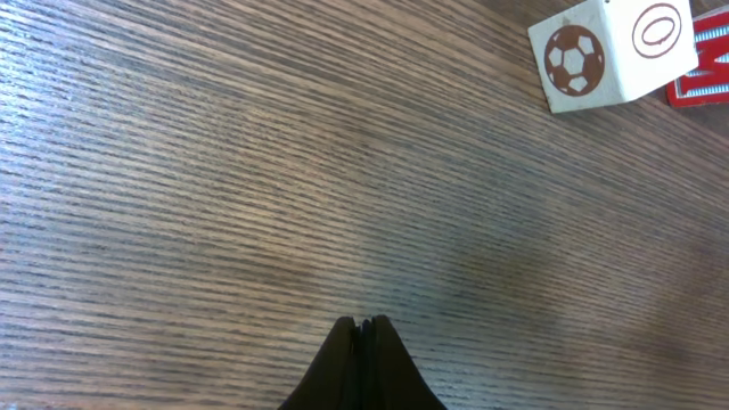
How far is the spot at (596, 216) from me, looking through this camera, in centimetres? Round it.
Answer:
about 14 centimetres
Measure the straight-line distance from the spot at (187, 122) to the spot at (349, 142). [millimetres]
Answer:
about 45 millimetres
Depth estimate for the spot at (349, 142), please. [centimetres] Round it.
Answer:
about 11 centimetres
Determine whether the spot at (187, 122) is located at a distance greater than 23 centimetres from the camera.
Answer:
nope
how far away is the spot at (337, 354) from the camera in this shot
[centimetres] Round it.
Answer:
about 7 centimetres
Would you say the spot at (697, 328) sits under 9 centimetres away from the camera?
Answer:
nope
